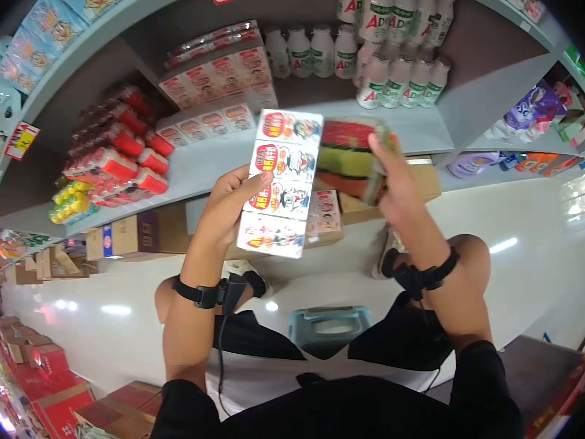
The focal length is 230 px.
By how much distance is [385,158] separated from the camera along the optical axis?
281 mm

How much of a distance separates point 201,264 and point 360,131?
0.960 ft

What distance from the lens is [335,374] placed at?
1.153 ft

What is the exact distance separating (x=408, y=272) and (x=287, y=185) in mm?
237

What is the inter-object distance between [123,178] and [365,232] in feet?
2.696

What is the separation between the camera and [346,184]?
0.350m

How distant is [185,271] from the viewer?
299 mm

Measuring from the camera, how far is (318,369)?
0.385 metres

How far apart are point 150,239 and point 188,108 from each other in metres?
0.451

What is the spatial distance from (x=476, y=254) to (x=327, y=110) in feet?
1.335

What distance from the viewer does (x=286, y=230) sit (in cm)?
29.5

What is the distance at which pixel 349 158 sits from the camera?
0.320 metres

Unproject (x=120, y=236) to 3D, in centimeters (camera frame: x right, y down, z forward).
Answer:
(-55.0, 5.0, 56.7)

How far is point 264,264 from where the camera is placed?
90.9 centimetres

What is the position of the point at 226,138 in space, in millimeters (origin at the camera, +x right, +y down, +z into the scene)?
(-144, -181, 461)

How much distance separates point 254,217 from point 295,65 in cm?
37.3

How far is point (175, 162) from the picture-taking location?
1.521 ft

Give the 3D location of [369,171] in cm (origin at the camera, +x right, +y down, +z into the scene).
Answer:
(11.6, -7.3, 31.8)
